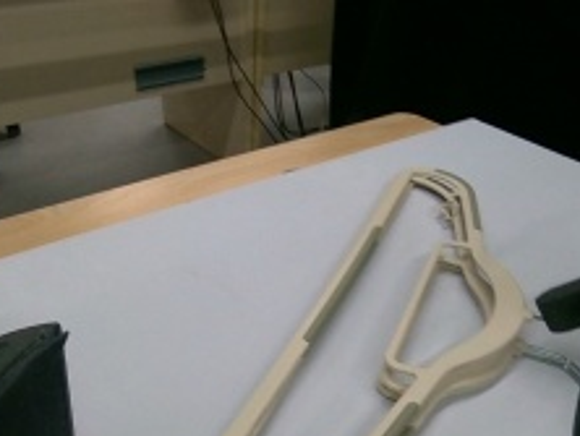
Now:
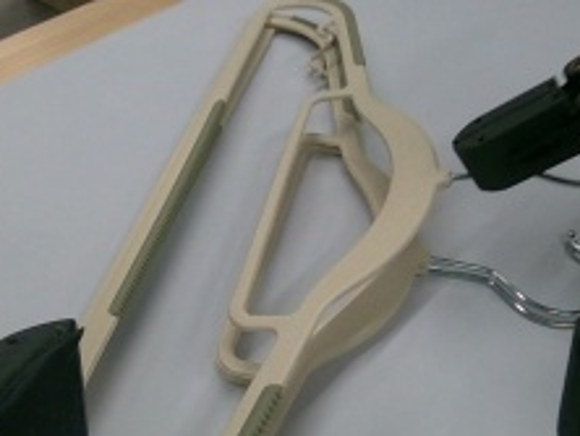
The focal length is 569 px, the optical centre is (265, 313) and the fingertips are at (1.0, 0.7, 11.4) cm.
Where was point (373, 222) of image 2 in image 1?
[485, 326]
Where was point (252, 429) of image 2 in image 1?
[402, 420]
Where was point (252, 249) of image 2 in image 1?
[402, 320]
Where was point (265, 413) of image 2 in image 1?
[409, 415]
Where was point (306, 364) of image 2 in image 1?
[436, 395]
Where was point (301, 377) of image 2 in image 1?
[432, 401]
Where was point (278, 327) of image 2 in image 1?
[417, 373]
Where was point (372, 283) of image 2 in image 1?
[482, 359]
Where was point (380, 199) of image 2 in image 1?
[490, 309]
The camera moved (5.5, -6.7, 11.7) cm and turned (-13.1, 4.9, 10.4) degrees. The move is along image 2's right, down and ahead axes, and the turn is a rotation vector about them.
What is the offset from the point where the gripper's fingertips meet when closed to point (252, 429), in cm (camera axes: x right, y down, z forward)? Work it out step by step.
Match in image 1: (402, 420)
Lens distortion: small
Corrected for the turn = (402, 420) rotated by (13.1, -4.9, -10.4) degrees = (355, 267)
Parallax in y = 267 − 429 = -162 px
Pixels from centre = 267 − 313 = -46 px
Depth = (focal length × move down − pixels from centre × move ahead) / parallax = (569 × (-6.7) − (-46) × 11.7) / (-162) = (-3812.3 − (-538.2)) / (-162) = -3274.1 / (-162) = 20.2 cm
Right of the camera = (x − centre x) × depth / focal length = (252 − 265) × 20.2 / 569 = -0.5 cm
Down from the camera = (y − centre y) × depth / focal length = (429 − 313) × 20.2 / 569 = 4.1 cm
Offset = (right, down, depth) − fingertips = (-0.5, 4.1, 20.2) − (1.0, 0.7, 11.4) = (-1.5, 3.4, 8.8) cm
Between the fingers? no
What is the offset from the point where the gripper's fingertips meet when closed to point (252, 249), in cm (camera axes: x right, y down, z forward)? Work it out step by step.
Match in image 1: (402, 320)
Lens distortion: small
Corrected for the turn = (402, 320) rotated by (13.1, -4.9, -10.4) degrees = (342, 169)
Parallax in x = 342 − 252 = 90 px
Pixels from centre = 342 − 265 = 77 px
Depth = (focal length × move right − pixels from centre × move ahead) / parallax = (569 × 5.5 − 77 × 11.7) / 90 = (3129.5 − 900.9) / 90 = 2228.6 / 90 = 24.8 cm
Right of the camera = (x − centre x) × depth / focal length = (252 − 265) × 24.8 / 569 = -0.6 cm
Down from the camera = (y − centre y) × depth / focal length = (249 − 313) × 24.8 / 569 = -2.8 cm
Offset = (right, down, depth) − fingertips = (-0.6, -2.8, 24.8) − (1.0, 0.7, 11.4) = (-1.6, -3.5, 13.4) cm
Between the fingers? no
